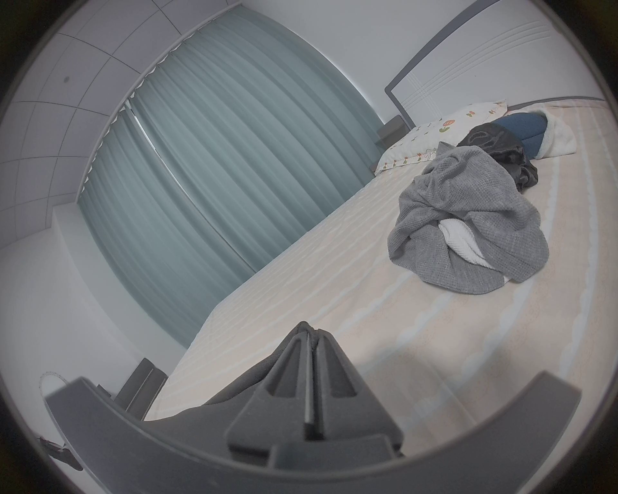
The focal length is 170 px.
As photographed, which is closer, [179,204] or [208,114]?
[208,114]

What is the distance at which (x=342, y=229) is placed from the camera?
2.047 ft

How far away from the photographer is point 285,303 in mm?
444

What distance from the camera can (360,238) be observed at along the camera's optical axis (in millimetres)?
457

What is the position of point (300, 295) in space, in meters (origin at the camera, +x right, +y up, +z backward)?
(-0.019, -0.126, -0.428)

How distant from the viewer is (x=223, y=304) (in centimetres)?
103.8

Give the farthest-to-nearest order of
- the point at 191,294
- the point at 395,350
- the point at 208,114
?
the point at 191,294 → the point at 208,114 → the point at 395,350

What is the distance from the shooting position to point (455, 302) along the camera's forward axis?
0.479 ft

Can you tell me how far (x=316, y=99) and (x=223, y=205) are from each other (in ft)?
3.892

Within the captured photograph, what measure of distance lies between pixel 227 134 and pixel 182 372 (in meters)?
1.574

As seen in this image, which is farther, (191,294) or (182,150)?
(191,294)

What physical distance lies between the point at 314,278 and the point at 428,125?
101.0 centimetres

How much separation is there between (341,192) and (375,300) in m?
1.225

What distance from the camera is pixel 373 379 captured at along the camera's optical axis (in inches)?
5.69

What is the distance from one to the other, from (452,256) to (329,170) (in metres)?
1.272

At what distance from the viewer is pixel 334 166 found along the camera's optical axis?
4.173ft

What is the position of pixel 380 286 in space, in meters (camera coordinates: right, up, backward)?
(0.120, -0.065, -0.259)

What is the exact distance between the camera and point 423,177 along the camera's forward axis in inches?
9.21

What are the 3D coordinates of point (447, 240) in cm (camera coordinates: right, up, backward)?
(17.8, 0.9, -17.5)

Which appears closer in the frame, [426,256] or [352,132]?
[426,256]

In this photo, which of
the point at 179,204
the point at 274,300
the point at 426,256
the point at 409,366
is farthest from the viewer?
the point at 179,204

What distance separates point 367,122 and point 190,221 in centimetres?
180.7

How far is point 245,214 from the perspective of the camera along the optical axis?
52.08 inches
